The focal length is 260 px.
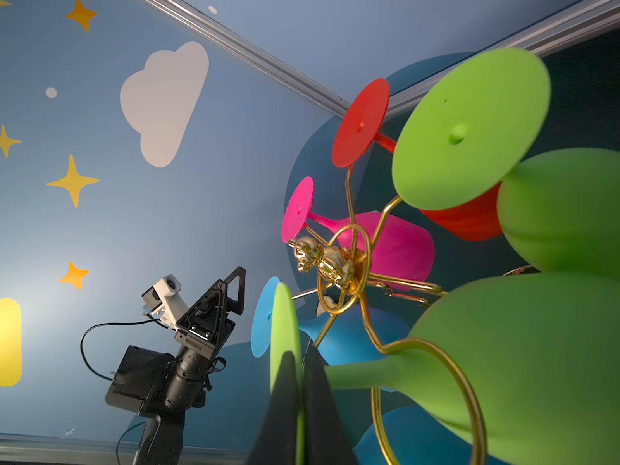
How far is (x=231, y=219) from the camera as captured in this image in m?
0.712

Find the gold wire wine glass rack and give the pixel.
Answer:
[338,266]

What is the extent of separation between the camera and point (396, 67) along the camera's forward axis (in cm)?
54.8

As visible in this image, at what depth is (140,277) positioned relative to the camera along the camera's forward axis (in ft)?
2.123

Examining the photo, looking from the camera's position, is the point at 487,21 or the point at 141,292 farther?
the point at 141,292

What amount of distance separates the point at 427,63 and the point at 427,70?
1.8 centimetres

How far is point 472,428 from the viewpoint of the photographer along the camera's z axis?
0.115 meters

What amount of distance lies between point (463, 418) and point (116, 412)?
87.1 cm

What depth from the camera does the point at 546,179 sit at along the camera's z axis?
0.506ft

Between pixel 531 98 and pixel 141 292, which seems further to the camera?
pixel 141 292

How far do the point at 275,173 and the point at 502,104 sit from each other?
661mm

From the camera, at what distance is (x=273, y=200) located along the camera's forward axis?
0.749 m

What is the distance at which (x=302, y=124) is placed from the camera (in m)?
0.747

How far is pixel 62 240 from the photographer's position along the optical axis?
57.4 cm

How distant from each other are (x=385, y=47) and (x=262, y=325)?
1.734 feet

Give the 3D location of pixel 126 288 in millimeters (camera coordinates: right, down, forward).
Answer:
(-465, 129, 639)

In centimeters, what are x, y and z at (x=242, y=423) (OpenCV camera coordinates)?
(-20.6, 53.2, 81.4)

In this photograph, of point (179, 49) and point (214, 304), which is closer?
point (214, 304)
